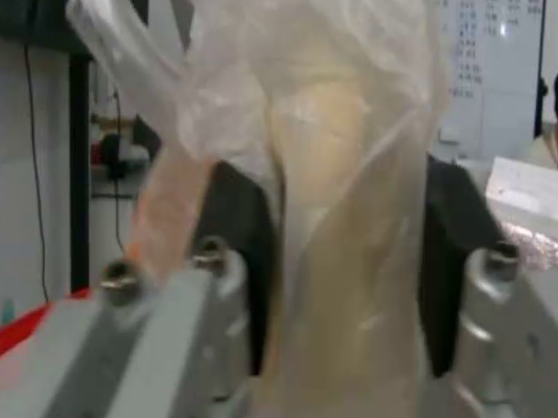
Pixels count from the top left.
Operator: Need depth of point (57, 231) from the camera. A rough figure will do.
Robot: 117 cm, roughly.
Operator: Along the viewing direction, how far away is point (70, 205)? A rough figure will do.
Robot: Maybe 123 cm.
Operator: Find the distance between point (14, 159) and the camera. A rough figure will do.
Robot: Roughly 95 cm.
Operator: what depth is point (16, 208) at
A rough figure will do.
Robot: Around 97 cm.
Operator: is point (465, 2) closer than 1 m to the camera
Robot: no
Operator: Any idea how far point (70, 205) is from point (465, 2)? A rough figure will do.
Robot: About 216 cm apart.
